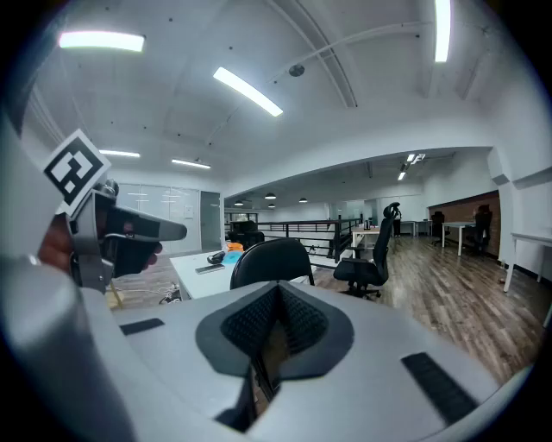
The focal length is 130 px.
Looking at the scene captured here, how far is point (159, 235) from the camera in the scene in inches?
5.29

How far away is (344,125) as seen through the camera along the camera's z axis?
7.878 ft

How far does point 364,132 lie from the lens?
7.056ft

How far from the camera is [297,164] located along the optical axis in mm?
3291

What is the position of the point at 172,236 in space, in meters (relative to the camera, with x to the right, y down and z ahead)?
(-0.146, 0.026, 0.154)

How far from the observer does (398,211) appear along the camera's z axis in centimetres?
111.9

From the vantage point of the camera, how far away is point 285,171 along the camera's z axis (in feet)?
11.680

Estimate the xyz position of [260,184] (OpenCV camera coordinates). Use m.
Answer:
(-0.587, -1.113, 4.256)

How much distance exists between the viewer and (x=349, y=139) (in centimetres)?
237.5

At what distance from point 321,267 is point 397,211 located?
2017 mm

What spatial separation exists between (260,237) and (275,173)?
8.793 ft

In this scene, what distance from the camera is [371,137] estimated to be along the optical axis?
207.6 cm

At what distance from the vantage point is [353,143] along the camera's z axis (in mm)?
2338

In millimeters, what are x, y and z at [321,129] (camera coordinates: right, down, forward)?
(1062, -2143, 2764)
